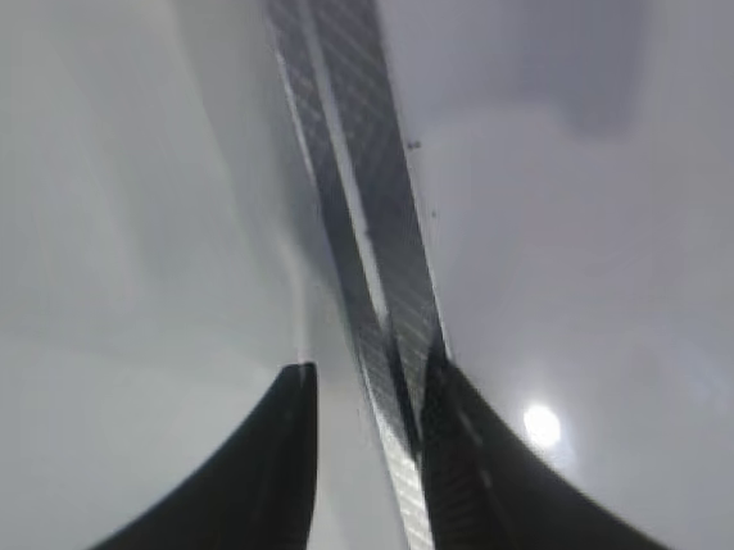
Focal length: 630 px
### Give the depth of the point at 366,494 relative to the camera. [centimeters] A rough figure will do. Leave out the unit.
16

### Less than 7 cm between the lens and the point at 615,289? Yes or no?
no

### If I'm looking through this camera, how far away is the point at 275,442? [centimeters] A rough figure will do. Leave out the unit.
9

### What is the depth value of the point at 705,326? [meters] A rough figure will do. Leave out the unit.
0.14

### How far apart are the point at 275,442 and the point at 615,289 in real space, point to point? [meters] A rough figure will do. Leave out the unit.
0.09

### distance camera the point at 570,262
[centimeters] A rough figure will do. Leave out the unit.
14

